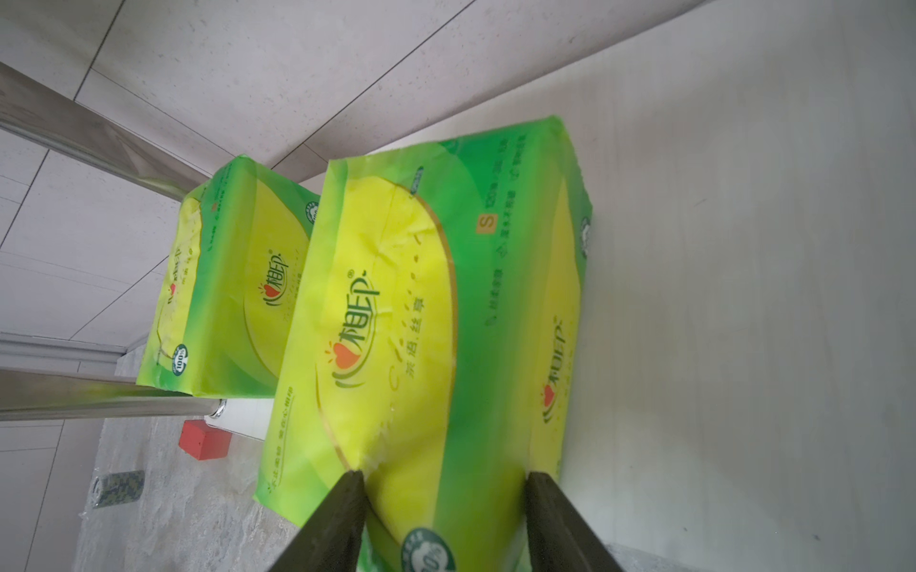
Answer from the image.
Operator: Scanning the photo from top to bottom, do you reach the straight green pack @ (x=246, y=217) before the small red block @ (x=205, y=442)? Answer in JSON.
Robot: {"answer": "yes"}
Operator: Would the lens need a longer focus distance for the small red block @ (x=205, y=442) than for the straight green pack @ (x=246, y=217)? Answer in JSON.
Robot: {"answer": "yes"}
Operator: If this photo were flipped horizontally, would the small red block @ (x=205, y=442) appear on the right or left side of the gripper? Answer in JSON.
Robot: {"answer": "right"}
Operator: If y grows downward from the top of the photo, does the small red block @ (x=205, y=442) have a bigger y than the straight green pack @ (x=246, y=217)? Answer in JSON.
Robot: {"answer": "yes"}
